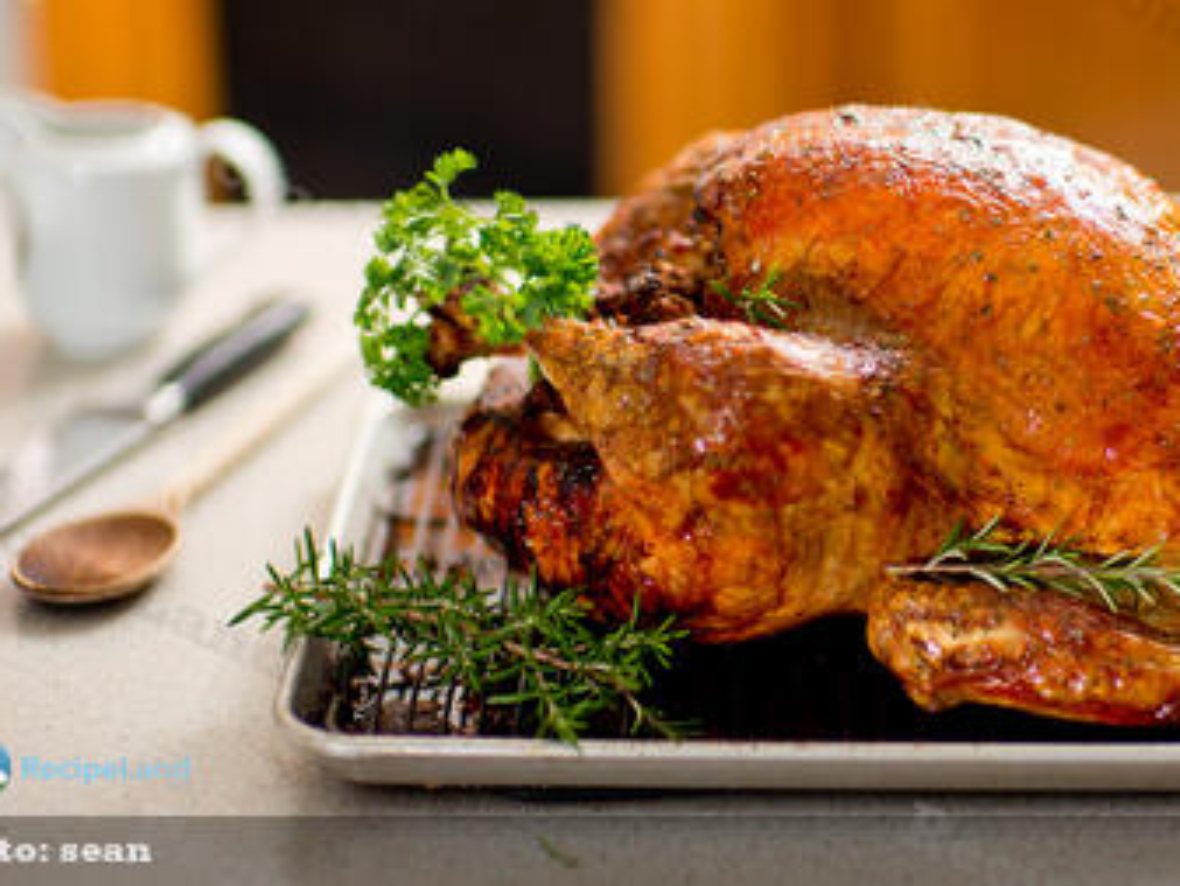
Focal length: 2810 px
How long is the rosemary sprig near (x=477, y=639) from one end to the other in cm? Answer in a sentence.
I'd guess 16.1 centimetres.
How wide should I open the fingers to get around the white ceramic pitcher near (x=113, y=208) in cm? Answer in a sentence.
That'd be about 12.3 centimetres.
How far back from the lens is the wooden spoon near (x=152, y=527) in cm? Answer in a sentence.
I'd estimate 117.0 centimetres.
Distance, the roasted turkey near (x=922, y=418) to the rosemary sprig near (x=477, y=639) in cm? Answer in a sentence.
My estimate is 18.3 centimetres.
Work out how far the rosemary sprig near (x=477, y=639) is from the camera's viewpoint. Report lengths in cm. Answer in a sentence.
It's roughly 104.0 centimetres from the lens.
